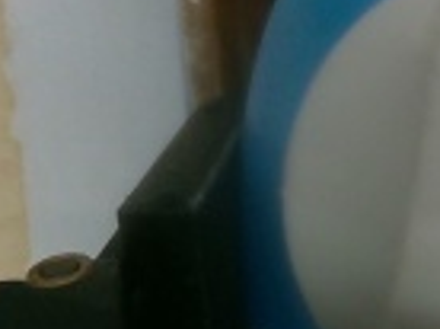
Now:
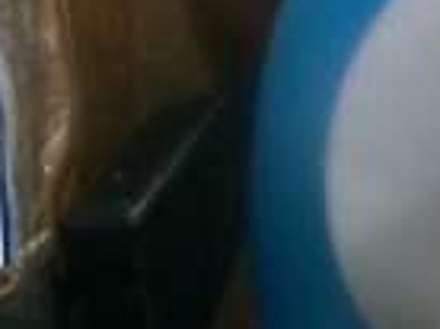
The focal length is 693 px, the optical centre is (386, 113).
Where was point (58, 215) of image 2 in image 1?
on the gripper
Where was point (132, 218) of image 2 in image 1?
on the gripper
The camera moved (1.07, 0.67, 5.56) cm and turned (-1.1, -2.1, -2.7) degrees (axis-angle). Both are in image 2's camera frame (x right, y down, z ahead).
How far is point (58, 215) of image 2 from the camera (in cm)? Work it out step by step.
In image 1: it moves with the camera, so can't triangulate
Depth ≈ 6.5 cm
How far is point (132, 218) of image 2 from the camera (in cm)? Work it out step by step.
In image 1: it moves with the camera, so can't triangulate
Depth ≈ 6.3 cm
